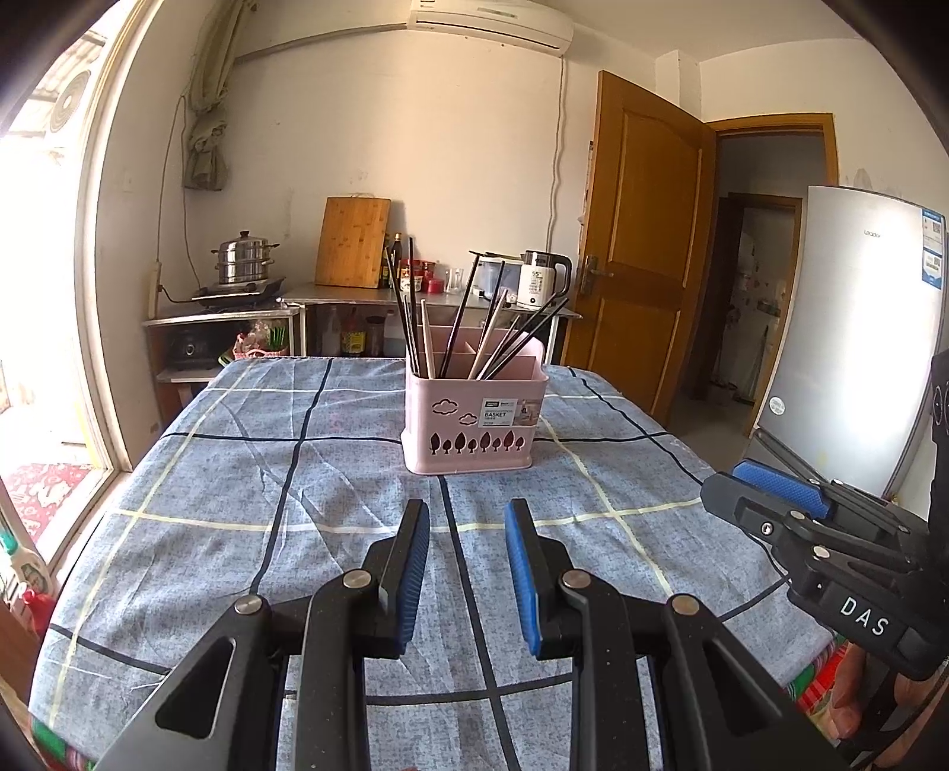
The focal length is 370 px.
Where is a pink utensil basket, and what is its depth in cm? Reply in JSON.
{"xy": [462, 426], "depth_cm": 38.4}
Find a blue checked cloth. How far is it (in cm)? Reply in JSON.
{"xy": [271, 486], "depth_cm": 32.9}
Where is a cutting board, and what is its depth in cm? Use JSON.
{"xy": [354, 223], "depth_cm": 145.8}
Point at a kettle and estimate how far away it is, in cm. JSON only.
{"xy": [538, 274], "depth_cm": 134.5}
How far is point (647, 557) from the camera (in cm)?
29.7
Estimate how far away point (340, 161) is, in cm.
134.3
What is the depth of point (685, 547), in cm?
31.0
